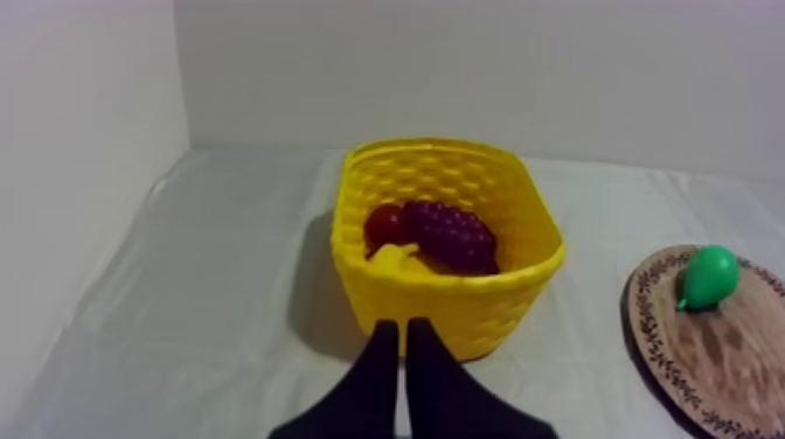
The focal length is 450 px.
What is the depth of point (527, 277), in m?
0.315
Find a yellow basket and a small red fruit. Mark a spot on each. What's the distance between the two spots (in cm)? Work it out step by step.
Yellow basket: at (467, 174), depth ≈ 50.5 cm
Small red fruit: at (386, 223), depth ≈ 48.3 cm
Gap in the image plane ≈ 10.7 cm
Depth gap = 50.5 − 48.3 = 2.2 cm
Total distance = √(gap in the image plane² + depth gap²) = √(10.7² + 2.2²) = 10.9 cm
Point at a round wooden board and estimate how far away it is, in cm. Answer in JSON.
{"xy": [709, 353], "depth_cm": 36.6}
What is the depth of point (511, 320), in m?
0.353
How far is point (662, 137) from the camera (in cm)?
67.5
